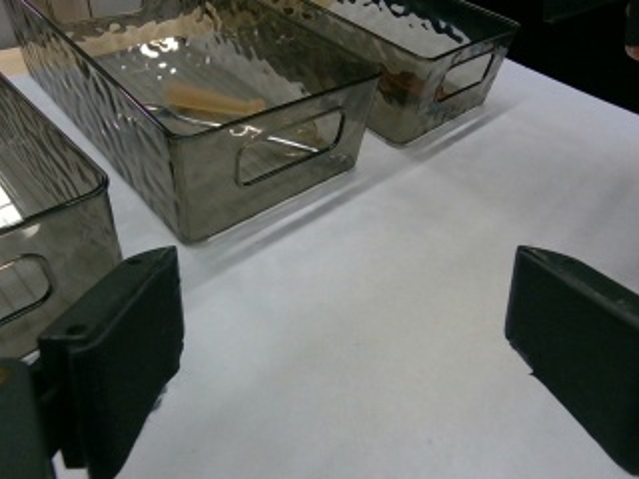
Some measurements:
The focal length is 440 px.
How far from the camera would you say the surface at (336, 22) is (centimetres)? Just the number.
34.4
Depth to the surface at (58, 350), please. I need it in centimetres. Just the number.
6.1
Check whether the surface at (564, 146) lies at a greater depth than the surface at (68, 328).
Yep.
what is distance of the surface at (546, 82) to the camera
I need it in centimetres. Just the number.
50.9
